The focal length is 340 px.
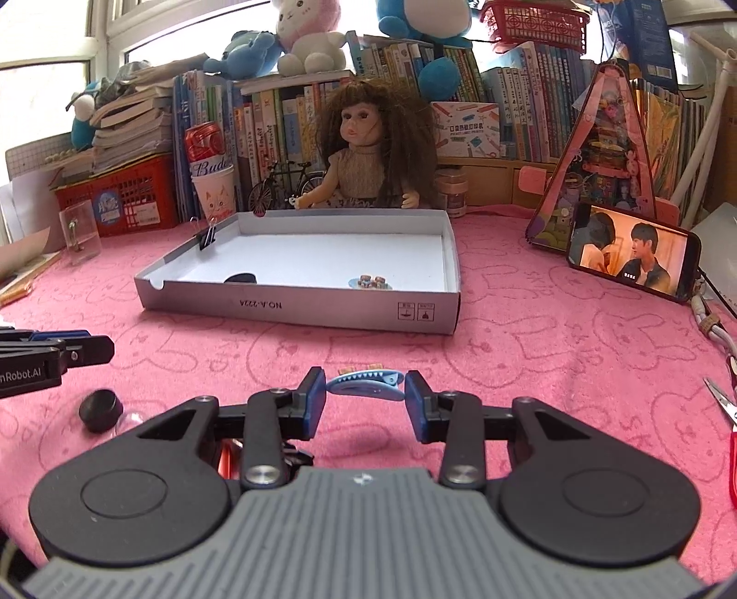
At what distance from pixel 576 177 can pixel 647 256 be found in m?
0.129

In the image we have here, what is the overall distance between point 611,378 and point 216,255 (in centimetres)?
44.4

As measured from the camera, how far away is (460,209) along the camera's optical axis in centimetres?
52.0

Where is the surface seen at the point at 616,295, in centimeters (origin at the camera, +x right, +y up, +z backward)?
(26.1, -0.2, -28.6)

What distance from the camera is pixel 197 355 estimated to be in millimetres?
237

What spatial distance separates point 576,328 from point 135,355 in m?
0.367

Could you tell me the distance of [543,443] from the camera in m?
0.063

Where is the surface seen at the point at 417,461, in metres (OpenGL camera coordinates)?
(0.027, -0.085, -0.157)

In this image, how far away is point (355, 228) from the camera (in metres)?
0.458

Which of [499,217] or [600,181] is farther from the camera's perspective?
[499,217]

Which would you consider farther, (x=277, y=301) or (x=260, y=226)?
(x=260, y=226)

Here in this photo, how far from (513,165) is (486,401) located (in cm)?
47.1

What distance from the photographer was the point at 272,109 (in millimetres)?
550

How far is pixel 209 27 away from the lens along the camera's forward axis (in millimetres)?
614

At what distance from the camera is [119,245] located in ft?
1.749

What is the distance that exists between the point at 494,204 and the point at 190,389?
0.533 m

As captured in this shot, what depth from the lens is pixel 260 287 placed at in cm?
25.8

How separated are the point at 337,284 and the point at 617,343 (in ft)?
0.855

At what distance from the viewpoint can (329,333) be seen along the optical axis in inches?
10.25

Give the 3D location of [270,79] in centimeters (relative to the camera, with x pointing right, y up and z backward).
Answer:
(-17.1, 39.3, -52.6)

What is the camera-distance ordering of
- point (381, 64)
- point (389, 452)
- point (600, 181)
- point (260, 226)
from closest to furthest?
point (389, 452)
point (600, 181)
point (260, 226)
point (381, 64)

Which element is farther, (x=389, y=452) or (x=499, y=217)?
(x=499, y=217)

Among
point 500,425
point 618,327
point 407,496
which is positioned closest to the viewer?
point 407,496
